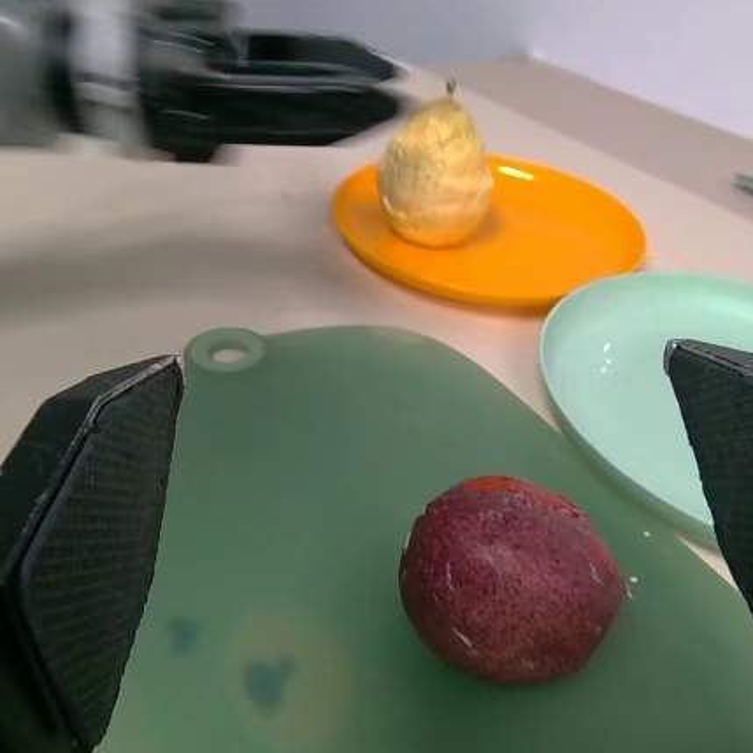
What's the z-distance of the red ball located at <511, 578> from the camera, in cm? 19.0
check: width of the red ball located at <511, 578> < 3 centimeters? No.
